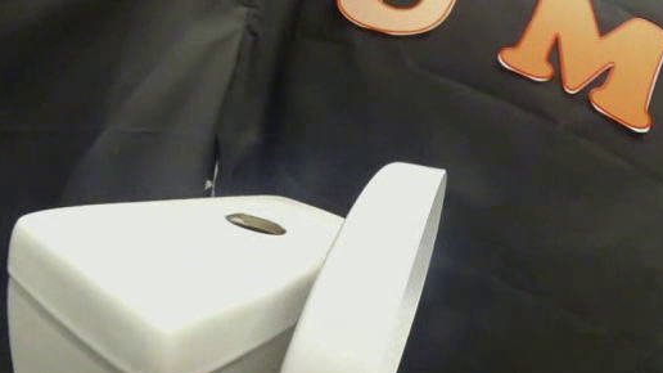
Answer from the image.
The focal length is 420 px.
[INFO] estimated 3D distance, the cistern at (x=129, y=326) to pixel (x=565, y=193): 38.3 inches
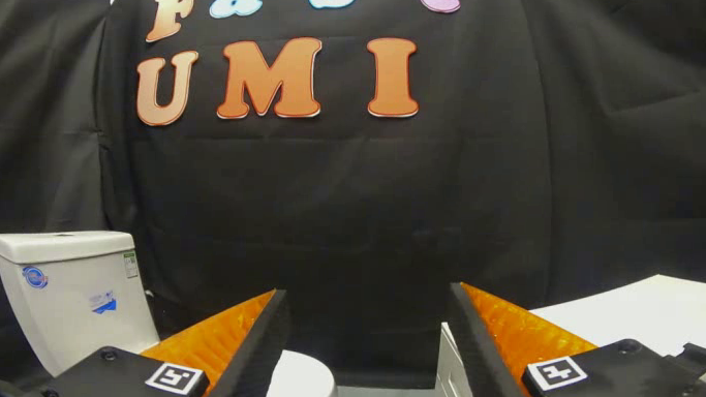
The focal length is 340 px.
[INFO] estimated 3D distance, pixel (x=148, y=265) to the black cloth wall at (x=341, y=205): 38.5 inches
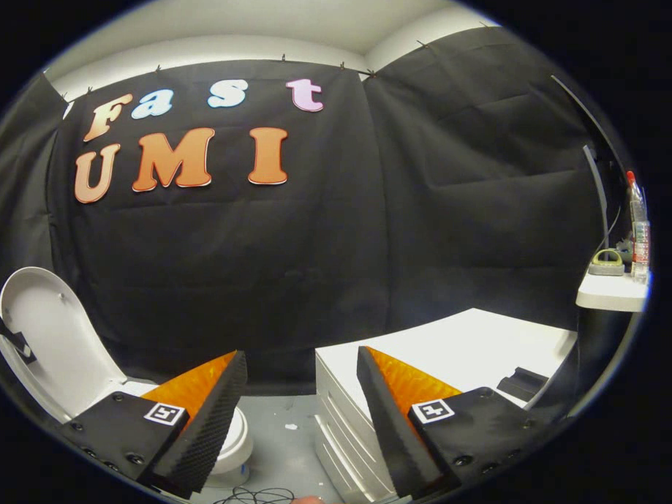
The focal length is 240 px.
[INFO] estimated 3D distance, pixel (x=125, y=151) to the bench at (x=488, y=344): 65.9 inches
